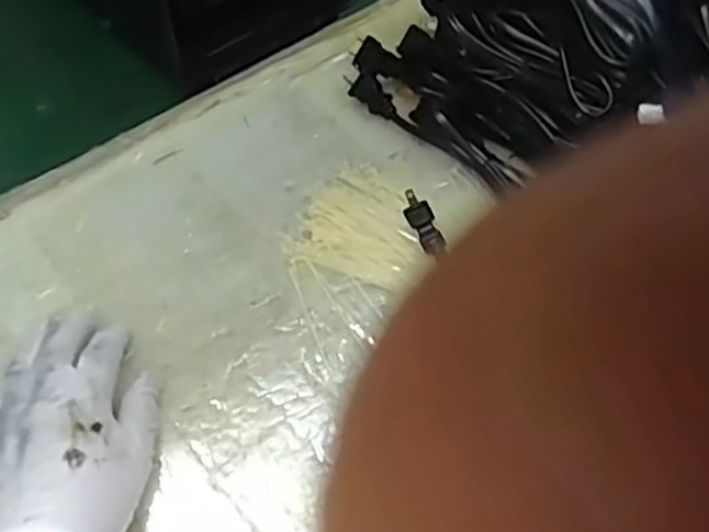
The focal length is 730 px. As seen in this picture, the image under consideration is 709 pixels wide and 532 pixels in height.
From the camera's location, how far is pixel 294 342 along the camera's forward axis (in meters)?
0.47

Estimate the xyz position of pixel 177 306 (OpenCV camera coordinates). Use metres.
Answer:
(-0.115, 0.026, 0.476)

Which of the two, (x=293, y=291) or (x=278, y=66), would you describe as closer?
(x=293, y=291)

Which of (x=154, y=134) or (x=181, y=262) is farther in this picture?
(x=154, y=134)

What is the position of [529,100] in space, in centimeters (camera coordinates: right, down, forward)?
(12.3, -11.6, 50.3)

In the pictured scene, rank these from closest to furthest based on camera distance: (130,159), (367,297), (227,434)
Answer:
(227,434), (367,297), (130,159)

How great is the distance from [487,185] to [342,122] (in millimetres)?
126

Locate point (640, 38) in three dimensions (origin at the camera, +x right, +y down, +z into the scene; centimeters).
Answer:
(17.5, -13.9, 43.7)

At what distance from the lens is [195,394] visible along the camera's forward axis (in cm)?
44.6

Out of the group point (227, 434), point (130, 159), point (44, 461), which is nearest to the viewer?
point (44, 461)

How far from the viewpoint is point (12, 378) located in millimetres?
413

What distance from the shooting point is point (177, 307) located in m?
0.48

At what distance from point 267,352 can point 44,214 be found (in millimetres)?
192

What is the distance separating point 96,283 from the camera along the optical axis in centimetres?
48.3

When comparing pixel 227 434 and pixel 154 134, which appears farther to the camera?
pixel 154 134

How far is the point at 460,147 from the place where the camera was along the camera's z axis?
1.725 feet

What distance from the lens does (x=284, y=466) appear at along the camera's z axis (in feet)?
1.38

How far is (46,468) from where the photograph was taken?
14.64 inches

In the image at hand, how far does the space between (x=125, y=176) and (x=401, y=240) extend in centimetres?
20.9

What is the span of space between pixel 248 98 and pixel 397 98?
0.12 metres

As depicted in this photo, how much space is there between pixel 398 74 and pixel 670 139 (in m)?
0.22

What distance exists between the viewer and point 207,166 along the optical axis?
54.4cm

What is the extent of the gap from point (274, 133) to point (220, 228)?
0.10 meters
